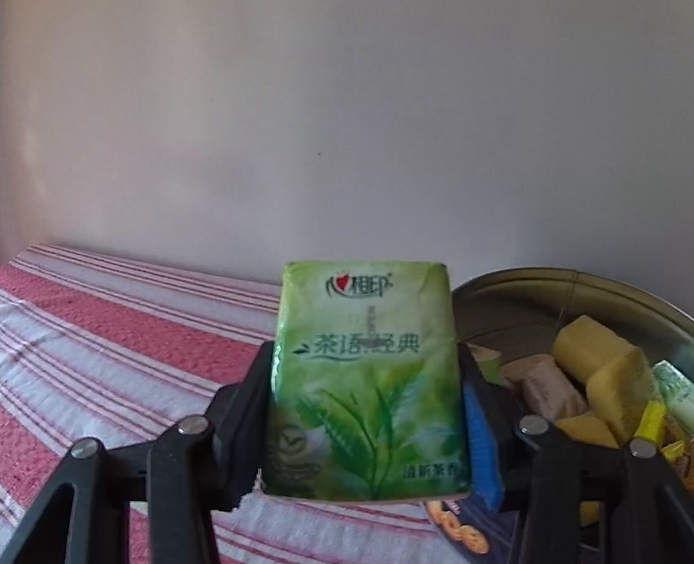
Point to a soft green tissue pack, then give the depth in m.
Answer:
(368, 385), 0.096 m

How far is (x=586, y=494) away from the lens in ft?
0.206

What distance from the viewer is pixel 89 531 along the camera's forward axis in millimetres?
46

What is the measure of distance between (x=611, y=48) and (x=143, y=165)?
48.4 cm

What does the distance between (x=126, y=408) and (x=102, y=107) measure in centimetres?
34.3

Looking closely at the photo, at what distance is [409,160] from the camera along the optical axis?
12.40 inches

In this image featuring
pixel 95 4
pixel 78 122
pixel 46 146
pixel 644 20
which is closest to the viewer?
pixel 644 20

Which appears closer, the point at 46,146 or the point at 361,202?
the point at 361,202

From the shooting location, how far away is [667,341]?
0.253 meters

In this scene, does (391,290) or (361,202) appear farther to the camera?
(361,202)

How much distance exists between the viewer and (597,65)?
23.1 cm

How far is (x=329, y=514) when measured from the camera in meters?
0.188

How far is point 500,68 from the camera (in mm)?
258

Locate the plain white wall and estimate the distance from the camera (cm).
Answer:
(374, 45), 27.3 cm

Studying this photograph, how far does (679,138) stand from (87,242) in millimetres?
717

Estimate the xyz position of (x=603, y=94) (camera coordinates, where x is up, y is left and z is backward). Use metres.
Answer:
(0.154, -0.216, -0.242)

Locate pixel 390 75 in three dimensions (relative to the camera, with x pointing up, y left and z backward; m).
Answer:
(0.169, -0.035, -0.283)

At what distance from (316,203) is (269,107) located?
0.101 metres

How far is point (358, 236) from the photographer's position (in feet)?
1.182

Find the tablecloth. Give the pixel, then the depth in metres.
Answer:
(60, 366), 0.264 metres
